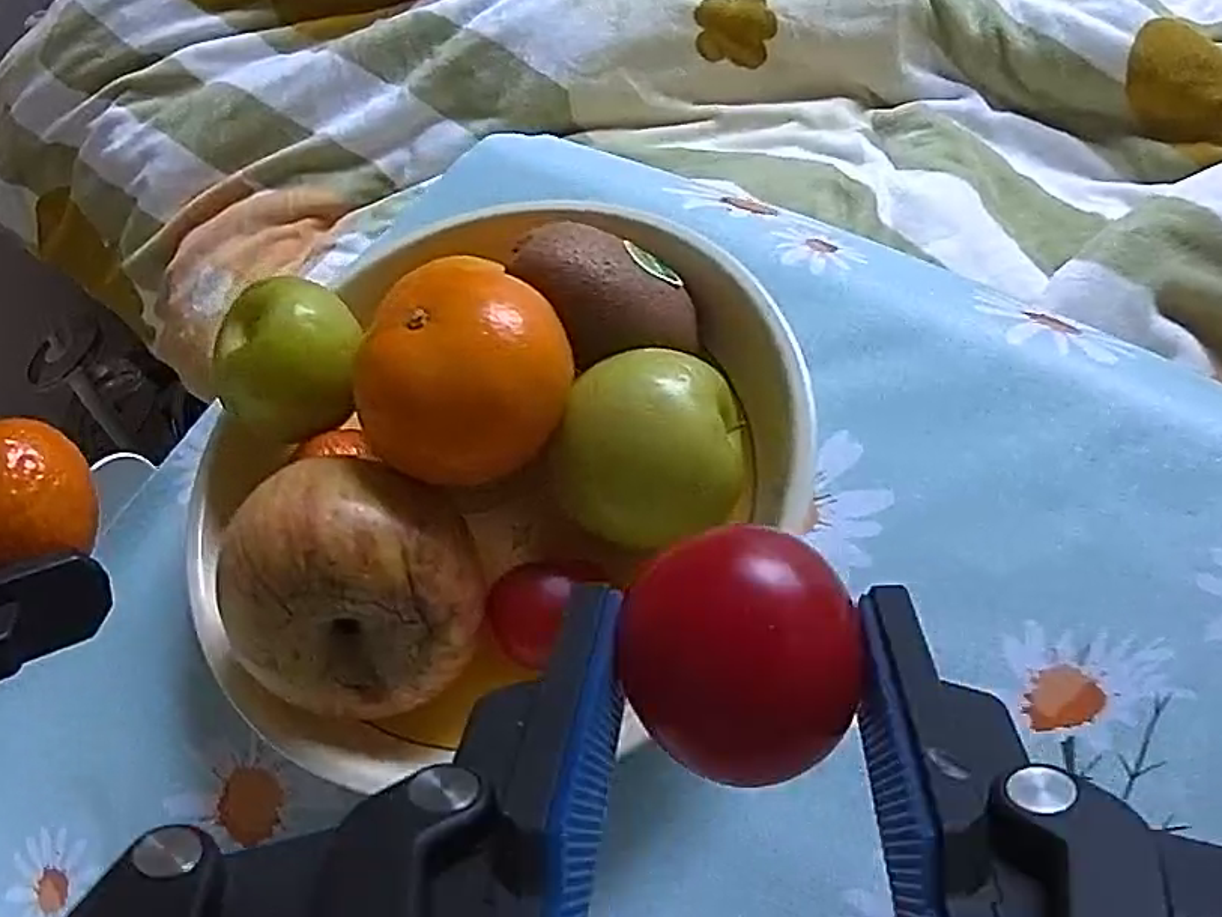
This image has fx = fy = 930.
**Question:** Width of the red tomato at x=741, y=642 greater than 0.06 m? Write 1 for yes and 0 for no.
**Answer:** 0

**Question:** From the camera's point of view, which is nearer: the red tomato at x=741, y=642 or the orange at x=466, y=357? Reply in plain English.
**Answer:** The red tomato is nearer.

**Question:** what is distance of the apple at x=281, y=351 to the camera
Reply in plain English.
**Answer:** Estimated at 0.252 m.

